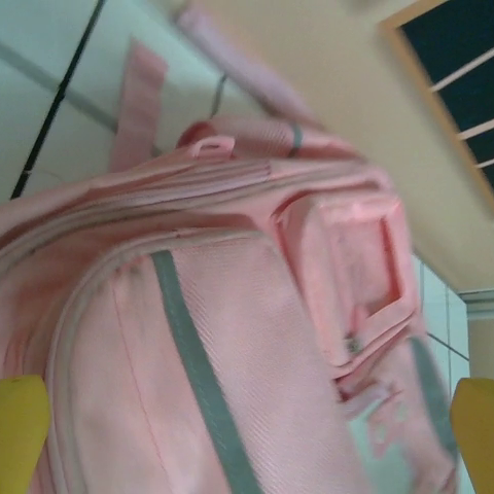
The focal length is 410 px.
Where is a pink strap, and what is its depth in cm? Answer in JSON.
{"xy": [146, 69], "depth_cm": 26.3}
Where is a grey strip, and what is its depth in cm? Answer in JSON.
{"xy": [178, 316], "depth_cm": 15.4}
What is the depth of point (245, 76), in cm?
33.7
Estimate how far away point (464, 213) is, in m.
0.502
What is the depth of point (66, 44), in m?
0.224
